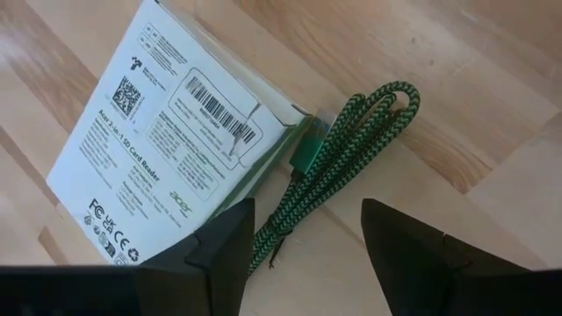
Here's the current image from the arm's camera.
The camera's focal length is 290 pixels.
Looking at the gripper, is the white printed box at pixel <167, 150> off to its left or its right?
For the white printed box at pixel <167, 150>, it's left.
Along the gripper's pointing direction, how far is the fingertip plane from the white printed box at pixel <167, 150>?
The white printed box at pixel <167, 150> is 20 millimetres ahead.
